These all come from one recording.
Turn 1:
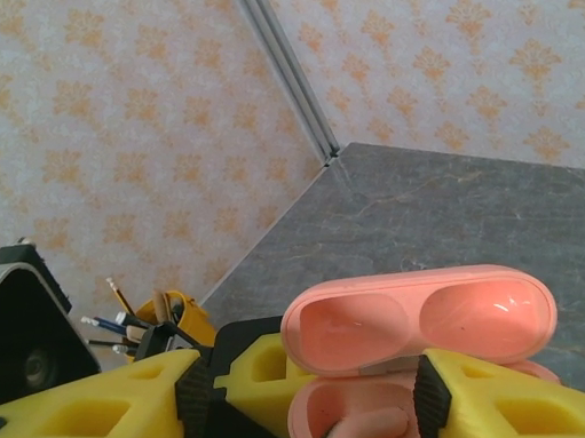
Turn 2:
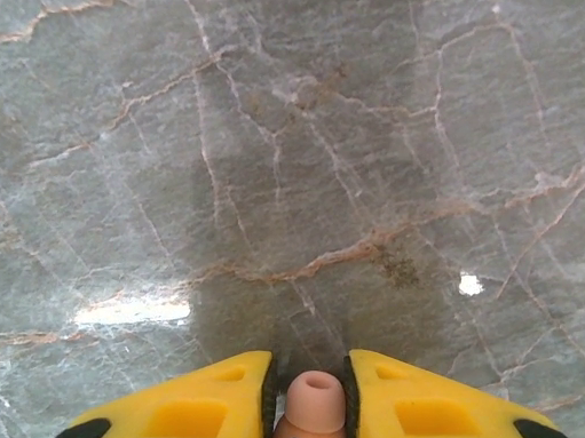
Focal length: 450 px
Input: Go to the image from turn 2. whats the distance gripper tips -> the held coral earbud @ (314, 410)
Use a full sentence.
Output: From the fingertips, the distance to the held coral earbud @ (314, 410) comes to 1.0 centimetres.
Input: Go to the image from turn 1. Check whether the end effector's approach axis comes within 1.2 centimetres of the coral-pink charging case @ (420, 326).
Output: No
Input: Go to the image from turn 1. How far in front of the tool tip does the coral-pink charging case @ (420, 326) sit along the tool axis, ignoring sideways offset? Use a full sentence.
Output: The along-axis distance from the fingertips to the coral-pink charging case @ (420, 326) works out to 0.9 centimetres.
